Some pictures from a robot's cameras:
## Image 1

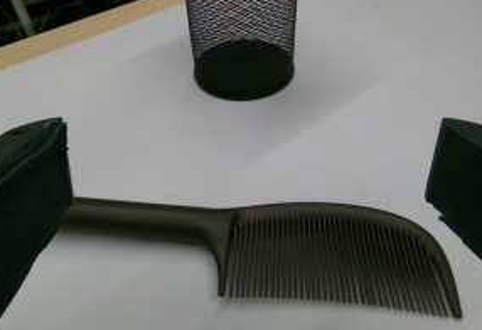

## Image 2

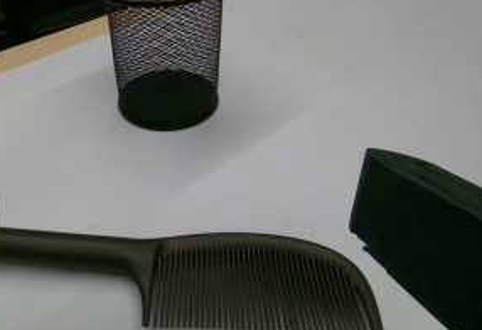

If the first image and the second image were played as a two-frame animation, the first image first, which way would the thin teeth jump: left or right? left
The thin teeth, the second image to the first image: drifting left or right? right
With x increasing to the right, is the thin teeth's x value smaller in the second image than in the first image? yes
